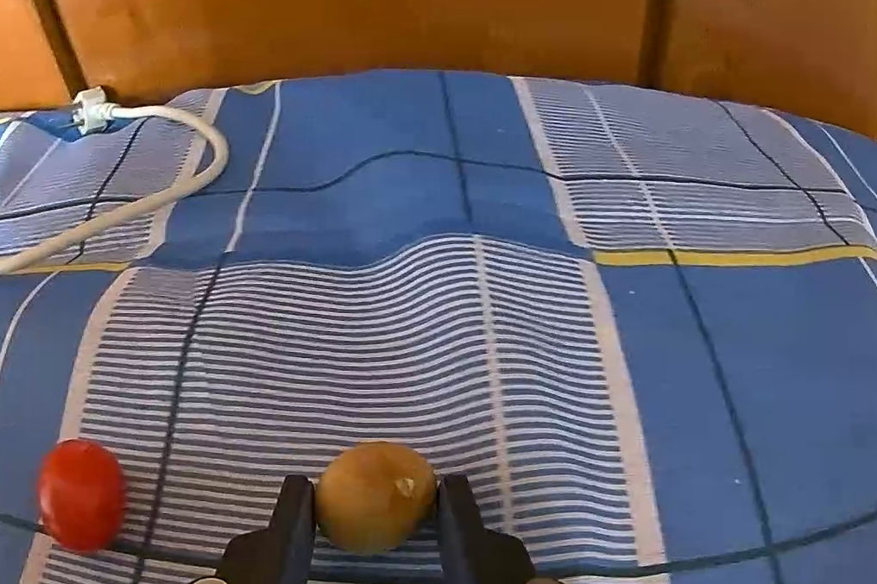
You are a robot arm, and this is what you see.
How wide is the round yellow-brown fruit near 374,495 from the gripper's point of view? (in millimetres)
Answer: 27 mm
How far off is the round yellow-brown fruit near 374,495 from whoever took this picture?
A: 109 mm B: 155 mm C: 314 mm D: 221 mm
Answer: A
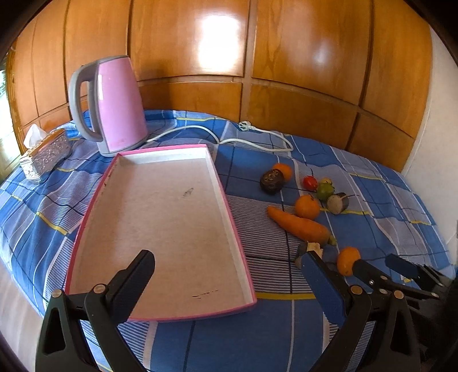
How wide is the carrot near 307,230 from the gripper's point of view?
A: 26 mm B: 13 mm
Answer: A
How far off is the carrot near 307,230 from whoever took this picture?
A: 142 mm B: 203 mm C: 100 mm D: 70 mm
Answer: B
